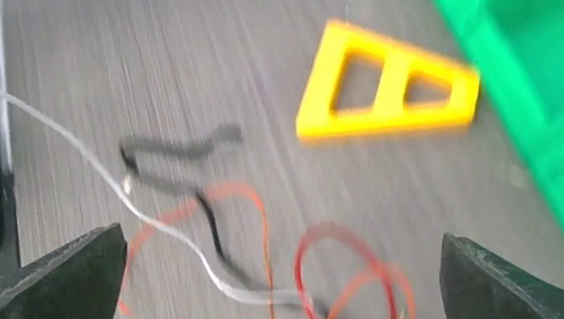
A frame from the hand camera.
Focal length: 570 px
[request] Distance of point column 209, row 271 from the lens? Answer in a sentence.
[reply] It's roughly 410 millimetres from the lens.
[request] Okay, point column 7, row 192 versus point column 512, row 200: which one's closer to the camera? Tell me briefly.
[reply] Point column 512, row 200.
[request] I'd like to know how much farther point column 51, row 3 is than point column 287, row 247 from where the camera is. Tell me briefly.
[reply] Just about 175 millimetres.
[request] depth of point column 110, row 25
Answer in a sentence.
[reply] It's roughly 544 millimetres from the lens.
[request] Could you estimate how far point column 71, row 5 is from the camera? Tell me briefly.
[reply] About 569 millimetres.
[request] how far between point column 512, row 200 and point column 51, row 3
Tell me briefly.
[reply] About 473 millimetres.
